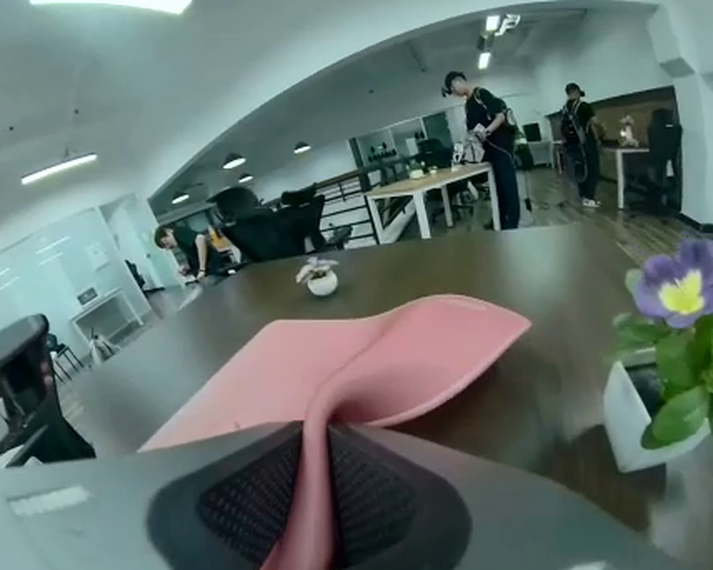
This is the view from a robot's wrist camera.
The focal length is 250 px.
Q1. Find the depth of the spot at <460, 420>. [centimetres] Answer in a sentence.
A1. The spot at <460, 420> sits 21 cm from the camera.

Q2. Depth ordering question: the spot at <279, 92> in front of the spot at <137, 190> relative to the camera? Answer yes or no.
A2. Yes.

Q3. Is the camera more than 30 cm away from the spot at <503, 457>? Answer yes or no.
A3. No.

